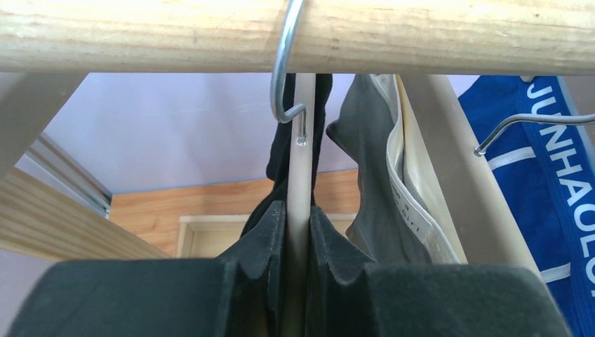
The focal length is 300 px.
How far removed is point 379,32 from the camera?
71 millimetres

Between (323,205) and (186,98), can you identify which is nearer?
(186,98)

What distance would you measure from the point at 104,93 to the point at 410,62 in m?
0.478

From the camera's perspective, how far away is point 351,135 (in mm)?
270

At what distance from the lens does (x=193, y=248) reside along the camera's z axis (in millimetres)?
594

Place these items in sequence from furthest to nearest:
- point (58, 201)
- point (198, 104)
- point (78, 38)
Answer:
1. point (198, 104)
2. point (58, 201)
3. point (78, 38)

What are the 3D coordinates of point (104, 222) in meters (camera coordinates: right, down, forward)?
(-0.191, 0.049, 0.289)

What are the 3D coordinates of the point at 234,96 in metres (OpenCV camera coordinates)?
(-0.107, -0.116, 0.469)

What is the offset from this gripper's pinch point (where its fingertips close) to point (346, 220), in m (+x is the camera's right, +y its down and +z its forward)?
(0.087, 0.077, 0.446)

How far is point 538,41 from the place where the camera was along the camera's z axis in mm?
74

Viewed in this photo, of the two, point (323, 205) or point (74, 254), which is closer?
point (74, 254)

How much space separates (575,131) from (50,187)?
38.3 cm

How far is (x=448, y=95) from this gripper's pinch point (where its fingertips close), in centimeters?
9.5

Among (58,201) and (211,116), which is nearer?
(58,201)

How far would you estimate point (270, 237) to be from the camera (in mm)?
97

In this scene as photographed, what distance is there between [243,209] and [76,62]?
59.2 cm

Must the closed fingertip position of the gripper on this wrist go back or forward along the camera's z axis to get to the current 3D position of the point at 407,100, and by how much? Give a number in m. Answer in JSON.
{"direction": "forward", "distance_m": 0.036}

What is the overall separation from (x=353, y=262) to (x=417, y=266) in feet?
0.150

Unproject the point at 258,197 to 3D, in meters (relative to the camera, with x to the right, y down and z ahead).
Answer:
(-0.097, 0.057, 0.665)

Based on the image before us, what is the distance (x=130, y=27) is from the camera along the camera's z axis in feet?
0.219

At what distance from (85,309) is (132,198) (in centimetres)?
71.1

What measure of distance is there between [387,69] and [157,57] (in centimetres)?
5.7

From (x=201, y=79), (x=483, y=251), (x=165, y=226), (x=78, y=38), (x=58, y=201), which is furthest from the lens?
(x=165, y=226)

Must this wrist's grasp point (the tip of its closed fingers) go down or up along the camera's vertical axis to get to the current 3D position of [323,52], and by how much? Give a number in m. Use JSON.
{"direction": "up", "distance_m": 0.047}

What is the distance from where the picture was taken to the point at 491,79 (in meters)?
0.281

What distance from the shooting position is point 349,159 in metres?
0.672

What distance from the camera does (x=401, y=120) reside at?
18.8 centimetres
